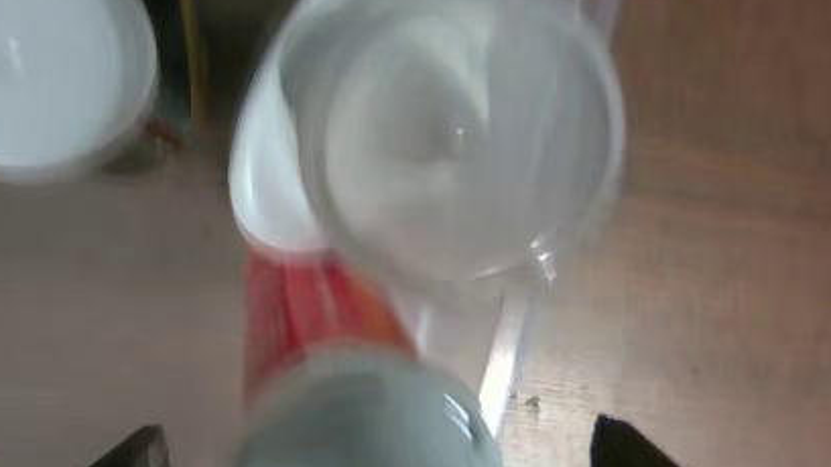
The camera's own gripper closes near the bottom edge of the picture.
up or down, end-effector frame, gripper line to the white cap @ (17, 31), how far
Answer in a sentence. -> In the wrist view, the vertical jog that puts the tool tip in line with the white cap @ (17, 31) is 5.9 cm up.
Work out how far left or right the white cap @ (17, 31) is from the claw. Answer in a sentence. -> The lateral move that lines the hand up with the white cap @ (17, 31) is 4.2 cm left.
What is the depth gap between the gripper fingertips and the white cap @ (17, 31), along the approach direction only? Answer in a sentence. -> For the fingertips to be even with the white cap @ (17, 31), the arm must advance 1.1 cm.
